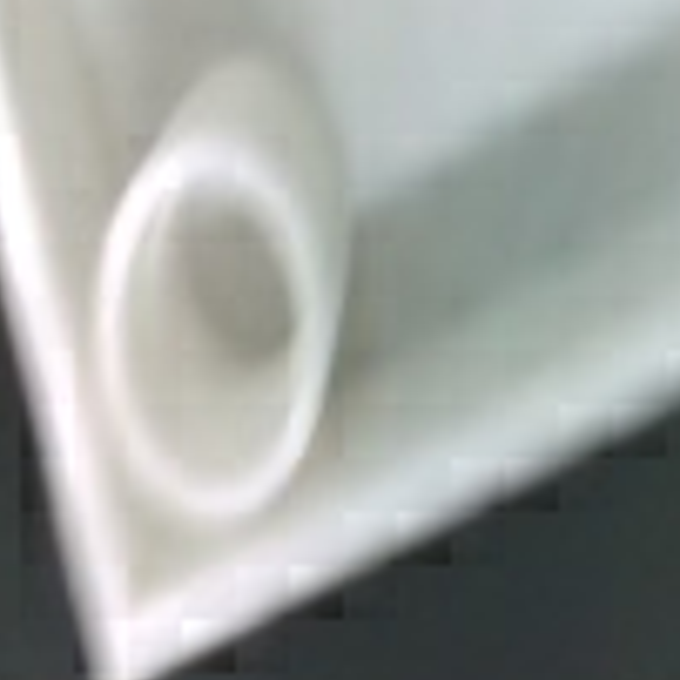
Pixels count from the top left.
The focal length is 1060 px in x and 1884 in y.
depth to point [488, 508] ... 0.18m.
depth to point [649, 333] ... 0.15m.
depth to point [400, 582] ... 0.19m.
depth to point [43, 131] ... 0.16m.
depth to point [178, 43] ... 0.17m.
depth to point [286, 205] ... 0.15m.
